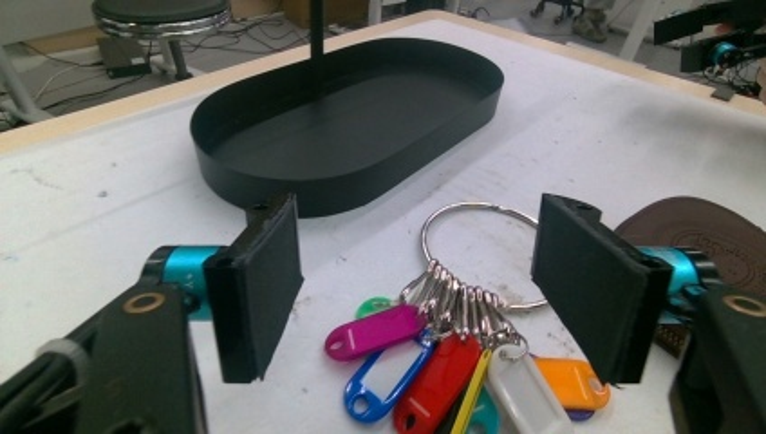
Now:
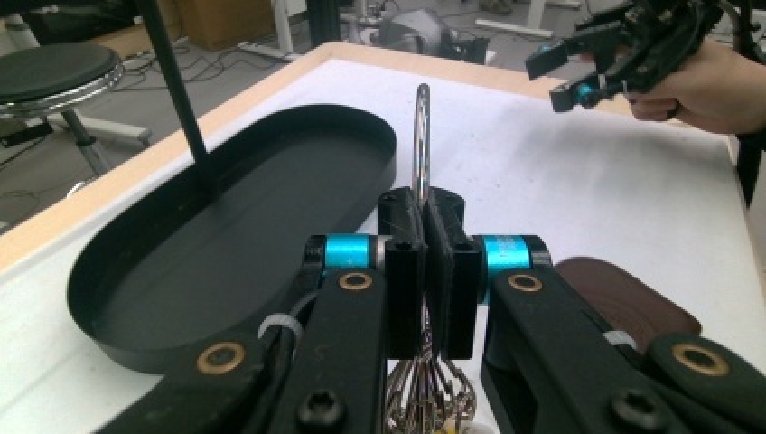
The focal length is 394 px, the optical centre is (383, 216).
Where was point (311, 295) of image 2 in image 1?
on the gripper
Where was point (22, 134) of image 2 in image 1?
[126, 70]
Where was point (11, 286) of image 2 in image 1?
[135, 125]
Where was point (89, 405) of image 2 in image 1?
[193, 220]
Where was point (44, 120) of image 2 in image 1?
[146, 60]
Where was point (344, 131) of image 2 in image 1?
[447, 69]
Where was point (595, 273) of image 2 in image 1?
[710, 214]
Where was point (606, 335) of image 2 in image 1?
on the gripper
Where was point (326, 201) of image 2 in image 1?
[424, 120]
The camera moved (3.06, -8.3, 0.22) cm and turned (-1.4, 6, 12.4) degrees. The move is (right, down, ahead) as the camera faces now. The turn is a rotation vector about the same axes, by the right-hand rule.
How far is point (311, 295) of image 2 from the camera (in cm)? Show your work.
Same point in image 1: it moves with the camera, so can't triangulate
Estimated depth: about 7.9 cm
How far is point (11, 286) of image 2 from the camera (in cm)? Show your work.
Same point in image 1: (135, 125)
Lens distortion: small
Without the rotation = (135, 125) rotated by (1.4, -6, -12.4) degrees = (55, 172)
Disparity in y = 172 - 286 = -114 px
Pixels from centre = 172 - 216 = -44 px
Depth = (focal length * move down - pixels from centre * move ahead) / disparity = (394 * (-8.3) - (-44) * 0.22) / (-114) = (-3270.2 - (-9.68)) / (-114) = -3260.52 / (-114) = 28.6 cm
